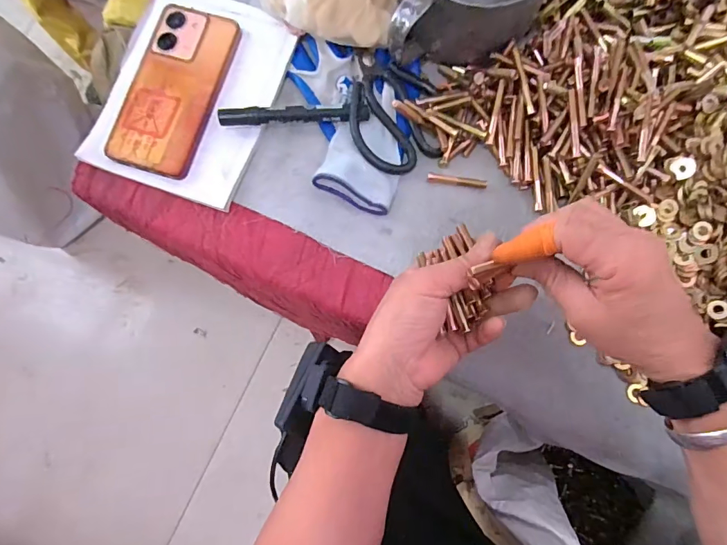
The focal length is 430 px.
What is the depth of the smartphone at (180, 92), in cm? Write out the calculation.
Edge pixels: (205, 13), (141, 170)
True span across the view ≈ 16.0 cm
Span in pixels = √((205 - 141)² + (170 - 13)²) = 170 px
Depth = focal length · true span / span in pixels = 430 · 16.0 / 170 = 40.5 cm
